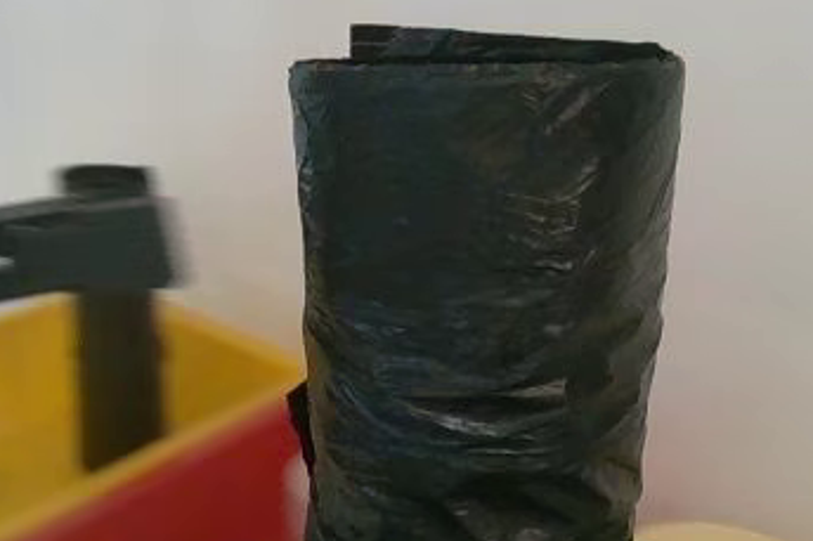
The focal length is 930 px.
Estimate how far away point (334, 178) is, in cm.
10.6
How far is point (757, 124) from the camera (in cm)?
35.4
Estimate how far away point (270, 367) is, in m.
0.491
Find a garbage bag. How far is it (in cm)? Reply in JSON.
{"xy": [485, 176], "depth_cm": 9.7}
